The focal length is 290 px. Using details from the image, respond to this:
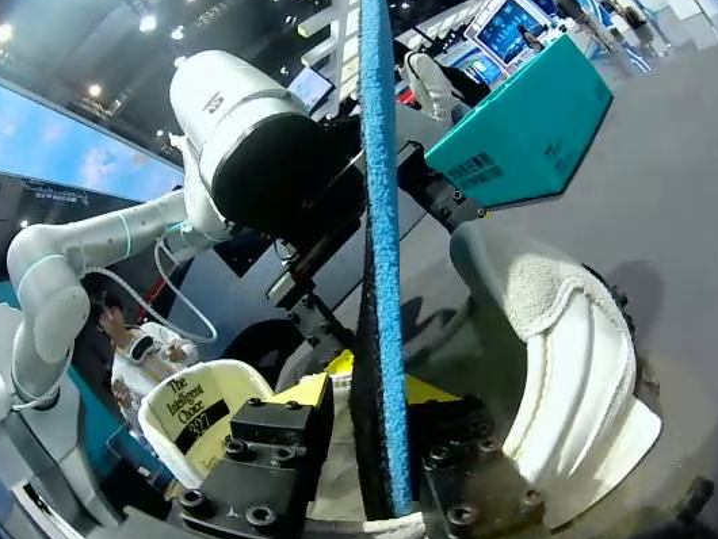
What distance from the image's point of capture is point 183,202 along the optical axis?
1.826ft

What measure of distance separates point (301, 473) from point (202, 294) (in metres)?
2.788

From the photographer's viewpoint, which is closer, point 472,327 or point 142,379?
point 472,327

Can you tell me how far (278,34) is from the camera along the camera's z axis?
15.690ft

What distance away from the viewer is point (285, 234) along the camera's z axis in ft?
0.578

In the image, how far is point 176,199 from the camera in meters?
0.545

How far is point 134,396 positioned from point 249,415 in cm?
147.7

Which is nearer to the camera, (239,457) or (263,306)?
(239,457)

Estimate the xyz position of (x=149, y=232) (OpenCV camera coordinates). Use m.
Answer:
(-0.445, -0.080, 0.490)

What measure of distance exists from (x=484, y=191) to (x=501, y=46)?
750.6 cm

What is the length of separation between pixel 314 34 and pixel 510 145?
7767mm

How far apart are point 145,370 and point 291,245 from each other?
139.9 cm

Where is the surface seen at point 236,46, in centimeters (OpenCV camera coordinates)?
(-267.3, -483.6, 441.4)

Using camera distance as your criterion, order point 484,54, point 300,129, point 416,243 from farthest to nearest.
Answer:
point 484,54 > point 416,243 > point 300,129

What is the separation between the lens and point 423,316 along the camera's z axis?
1.217 ft

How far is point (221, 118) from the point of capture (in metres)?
0.170

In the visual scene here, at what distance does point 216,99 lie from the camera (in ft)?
0.591

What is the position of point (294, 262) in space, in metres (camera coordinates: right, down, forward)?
(-0.041, -0.005, 0.180)

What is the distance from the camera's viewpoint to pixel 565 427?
0.060m

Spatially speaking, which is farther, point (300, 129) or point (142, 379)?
point (142, 379)

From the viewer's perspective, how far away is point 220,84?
0.186 metres

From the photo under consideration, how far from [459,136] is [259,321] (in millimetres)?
2452

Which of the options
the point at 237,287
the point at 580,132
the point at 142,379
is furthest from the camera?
the point at 237,287
